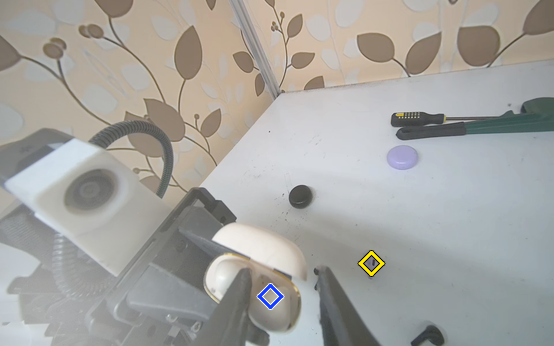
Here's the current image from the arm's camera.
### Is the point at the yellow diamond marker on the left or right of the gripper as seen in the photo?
The answer is right.

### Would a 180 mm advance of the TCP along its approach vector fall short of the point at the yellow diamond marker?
no

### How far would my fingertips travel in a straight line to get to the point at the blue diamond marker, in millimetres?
That's about 9 mm.

